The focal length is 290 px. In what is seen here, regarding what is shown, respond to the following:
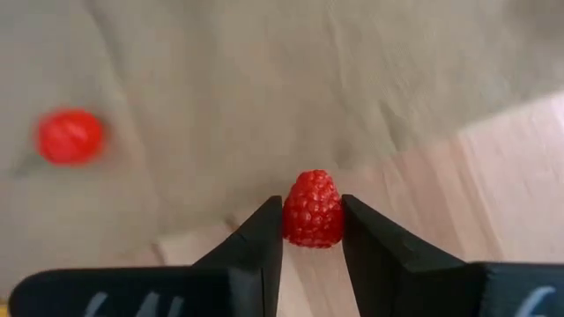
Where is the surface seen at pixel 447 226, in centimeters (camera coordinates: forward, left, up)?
(12.2, -6.9, -2.9)

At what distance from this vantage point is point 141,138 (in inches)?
5.20

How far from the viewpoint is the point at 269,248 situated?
0.068m

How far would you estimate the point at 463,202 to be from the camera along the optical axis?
12.1cm

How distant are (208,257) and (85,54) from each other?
126mm

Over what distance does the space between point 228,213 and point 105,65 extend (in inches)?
3.53

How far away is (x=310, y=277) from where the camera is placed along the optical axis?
0.417 ft

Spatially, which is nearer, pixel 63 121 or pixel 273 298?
pixel 273 298

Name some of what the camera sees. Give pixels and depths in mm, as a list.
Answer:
- small red raspberry [313, 209]: 99 mm

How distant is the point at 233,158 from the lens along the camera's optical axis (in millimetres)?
129

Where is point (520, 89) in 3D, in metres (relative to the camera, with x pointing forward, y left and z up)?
(0.118, -0.097, 0.029)

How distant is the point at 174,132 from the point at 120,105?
2.9cm

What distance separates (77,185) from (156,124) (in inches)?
1.91

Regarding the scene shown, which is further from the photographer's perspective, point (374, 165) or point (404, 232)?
point (374, 165)

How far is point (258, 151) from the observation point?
0.419 feet

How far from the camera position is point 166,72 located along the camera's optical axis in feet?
0.428

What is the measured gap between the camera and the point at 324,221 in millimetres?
98

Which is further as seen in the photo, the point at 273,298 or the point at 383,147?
the point at 383,147
